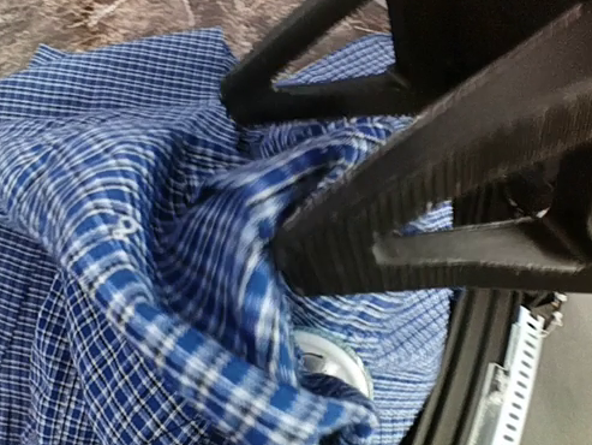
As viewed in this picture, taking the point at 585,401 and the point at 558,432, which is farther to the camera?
the point at 585,401

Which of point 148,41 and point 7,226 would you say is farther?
point 148,41

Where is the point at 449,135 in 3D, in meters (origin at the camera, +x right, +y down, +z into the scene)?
(0.022, -0.013, 0.056)

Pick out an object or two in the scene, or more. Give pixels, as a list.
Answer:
- brooch (330, 362)

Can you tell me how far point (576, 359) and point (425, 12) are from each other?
458 millimetres

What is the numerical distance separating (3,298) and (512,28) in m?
0.274

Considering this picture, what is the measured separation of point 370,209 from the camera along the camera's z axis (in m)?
0.063

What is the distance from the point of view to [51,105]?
24.1cm

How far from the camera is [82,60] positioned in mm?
260

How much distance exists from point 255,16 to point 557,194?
1.168 feet

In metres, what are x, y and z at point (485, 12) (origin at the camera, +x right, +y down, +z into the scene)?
(0.053, -0.058, 0.096)

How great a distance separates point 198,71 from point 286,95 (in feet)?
0.694

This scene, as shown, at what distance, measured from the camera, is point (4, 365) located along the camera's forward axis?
188 mm

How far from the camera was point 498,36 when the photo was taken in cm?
9.6

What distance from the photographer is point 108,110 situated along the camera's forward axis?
25.8 cm

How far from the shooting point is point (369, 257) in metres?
0.071

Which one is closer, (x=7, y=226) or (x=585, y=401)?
(x=7, y=226)

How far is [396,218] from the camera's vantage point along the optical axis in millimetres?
64
